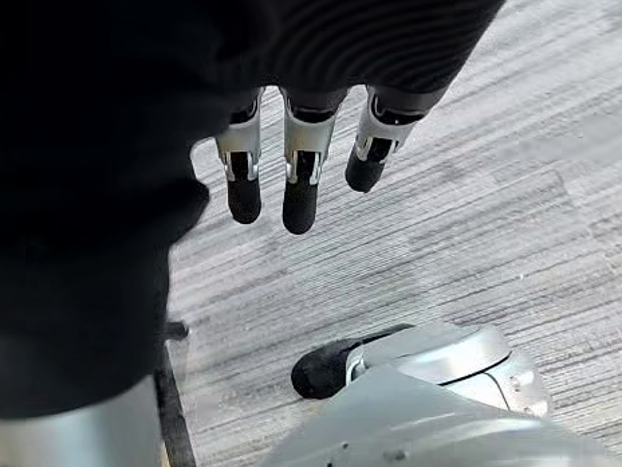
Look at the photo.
Question: Is the spot at <306, 108> farther from the camera than the spot at <526, 44>?
Answer: nope

Question: By what amount is the spot at <341, 377> deeper than the spot at <412, 87>?
Answer: 42.3 centimetres.

Question: From the camera, how far is the spot at <337, 196>?
Answer: Somewhere near 57.4 centimetres.

Question: I'd like the distance from the camera to the spot at <444, 48>.
Answer: Roughly 7.9 centimetres.

